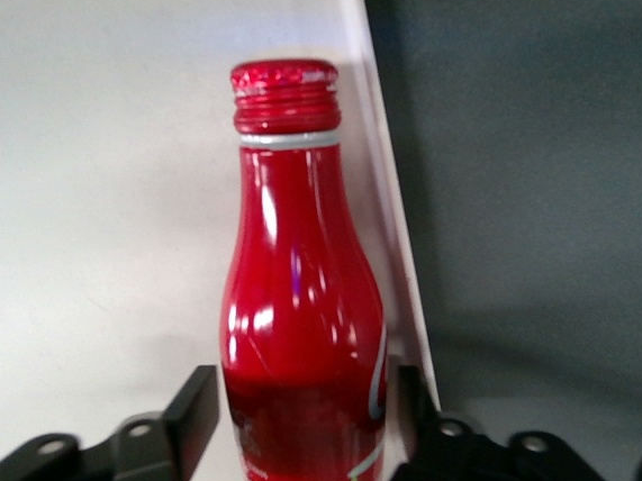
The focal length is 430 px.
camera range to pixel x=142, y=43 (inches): 6.1
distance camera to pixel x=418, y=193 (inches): 5.8
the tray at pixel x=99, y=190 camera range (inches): 7.0
